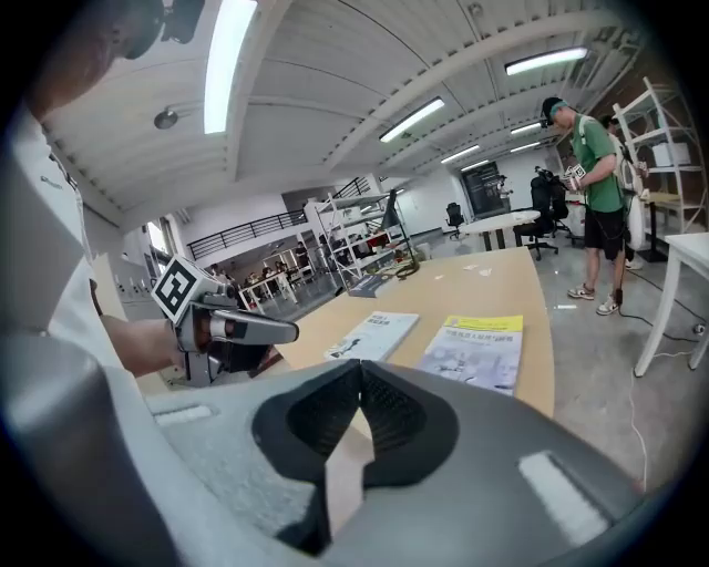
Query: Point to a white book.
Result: column 374, row 333
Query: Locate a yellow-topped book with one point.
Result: column 475, row 350
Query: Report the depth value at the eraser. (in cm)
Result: No eraser in this image.
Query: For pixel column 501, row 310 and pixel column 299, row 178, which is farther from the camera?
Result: pixel column 299, row 178
